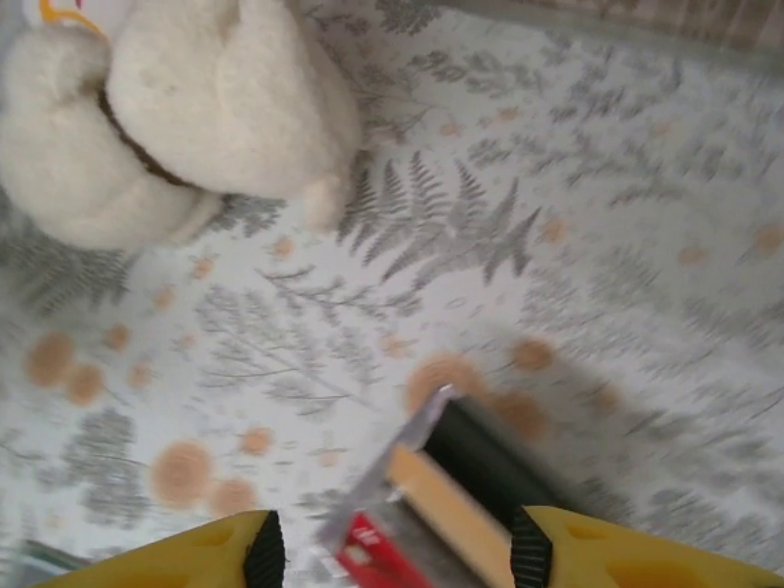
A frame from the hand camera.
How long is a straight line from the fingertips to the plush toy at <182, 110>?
~27.6 cm
